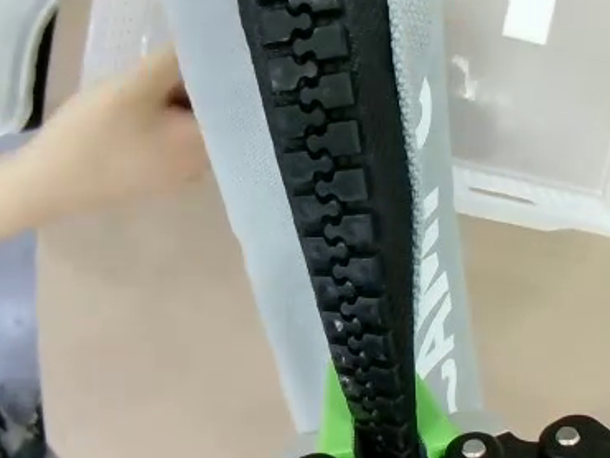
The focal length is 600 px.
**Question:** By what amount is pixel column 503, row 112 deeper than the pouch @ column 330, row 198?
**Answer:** 347 millimetres

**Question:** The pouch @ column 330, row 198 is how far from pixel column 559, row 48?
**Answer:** 399 millimetres

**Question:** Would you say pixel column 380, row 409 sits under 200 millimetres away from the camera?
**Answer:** Yes

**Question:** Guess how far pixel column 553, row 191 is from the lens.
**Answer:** 445 millimetres

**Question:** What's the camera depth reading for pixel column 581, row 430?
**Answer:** 102 millimetres

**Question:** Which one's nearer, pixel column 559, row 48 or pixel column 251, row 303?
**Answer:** Pixel column 559, row 48

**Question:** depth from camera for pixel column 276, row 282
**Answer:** 146 millimetres

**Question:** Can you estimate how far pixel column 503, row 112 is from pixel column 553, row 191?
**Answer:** 74 millimetres

